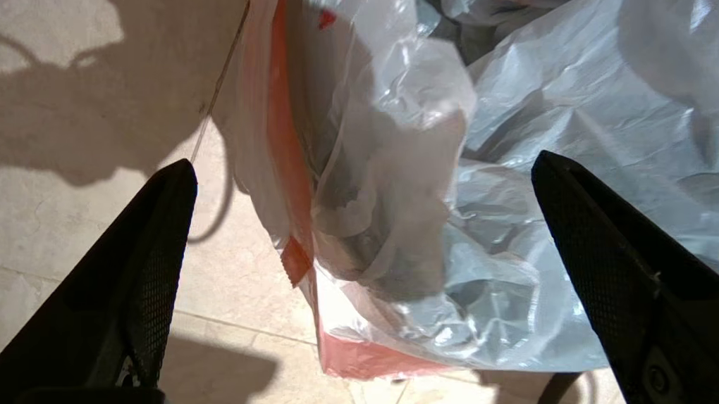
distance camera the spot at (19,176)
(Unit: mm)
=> about 357 millimetres
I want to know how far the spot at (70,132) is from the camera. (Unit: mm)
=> about 357 millimetres
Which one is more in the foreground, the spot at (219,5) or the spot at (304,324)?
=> the spot at (219,5)
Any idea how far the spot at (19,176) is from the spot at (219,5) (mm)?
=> about 218 millimetres
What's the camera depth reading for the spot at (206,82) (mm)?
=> about 375 millimetres
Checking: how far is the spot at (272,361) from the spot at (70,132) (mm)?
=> about 301 millimetres
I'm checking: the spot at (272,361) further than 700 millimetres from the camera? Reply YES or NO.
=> NO
